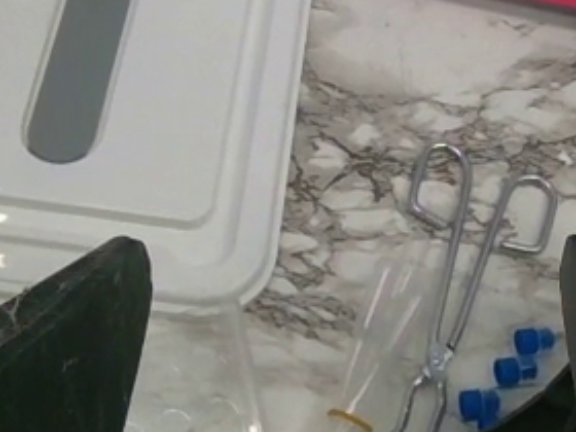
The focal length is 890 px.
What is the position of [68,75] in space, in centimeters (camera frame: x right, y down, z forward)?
(-10.6, -7.0, 45.0)

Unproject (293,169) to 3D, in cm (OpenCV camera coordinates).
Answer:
(0.4, -2.4, 45.9)

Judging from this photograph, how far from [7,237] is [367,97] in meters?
0.192

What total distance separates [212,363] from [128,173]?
97 mm

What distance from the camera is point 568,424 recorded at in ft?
1.093

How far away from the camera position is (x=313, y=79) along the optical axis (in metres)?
0.481

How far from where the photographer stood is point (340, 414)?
1.346 feet

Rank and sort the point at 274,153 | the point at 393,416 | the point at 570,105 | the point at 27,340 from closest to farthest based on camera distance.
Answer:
the point at 27,340 < the point at 393,416 < the point at 274,153 < the point at 570,105

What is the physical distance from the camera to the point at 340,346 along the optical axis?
42.5 centimetres

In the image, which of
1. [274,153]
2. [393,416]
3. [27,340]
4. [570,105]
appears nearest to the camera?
[27,340]

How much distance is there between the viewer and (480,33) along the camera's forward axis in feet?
1.651

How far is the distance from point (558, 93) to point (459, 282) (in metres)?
0.133

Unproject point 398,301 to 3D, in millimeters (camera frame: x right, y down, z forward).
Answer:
(55, 41, 436)

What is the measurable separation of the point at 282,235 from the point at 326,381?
2.93 inches

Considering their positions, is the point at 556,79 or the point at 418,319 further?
the point at 556,79

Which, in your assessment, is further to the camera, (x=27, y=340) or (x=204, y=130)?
(x=204, y=130)

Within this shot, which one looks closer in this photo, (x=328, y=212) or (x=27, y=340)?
(x=27, y=340)

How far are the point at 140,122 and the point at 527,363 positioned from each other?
0.220 metres

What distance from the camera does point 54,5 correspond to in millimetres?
466

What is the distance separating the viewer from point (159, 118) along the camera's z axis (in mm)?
447

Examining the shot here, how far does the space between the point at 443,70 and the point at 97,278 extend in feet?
1.285

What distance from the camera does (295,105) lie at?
46.2cm

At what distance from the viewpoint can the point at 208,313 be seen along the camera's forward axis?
419mm
